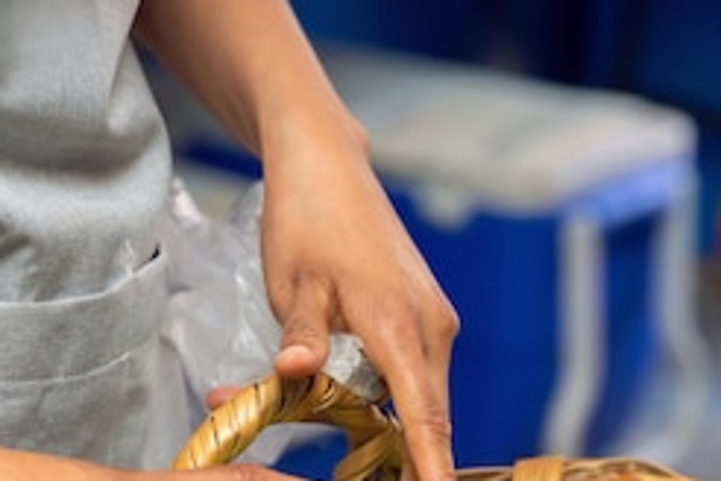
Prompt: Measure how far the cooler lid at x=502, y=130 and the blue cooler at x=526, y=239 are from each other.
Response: 0.13 meters

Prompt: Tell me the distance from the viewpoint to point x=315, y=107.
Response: 1.66 meters

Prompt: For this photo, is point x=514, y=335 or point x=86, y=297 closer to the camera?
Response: point x=86, y=297

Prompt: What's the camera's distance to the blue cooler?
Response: 2.99 meters

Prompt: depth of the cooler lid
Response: 3.06 meters

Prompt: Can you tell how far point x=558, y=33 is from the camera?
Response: 3.93 meters

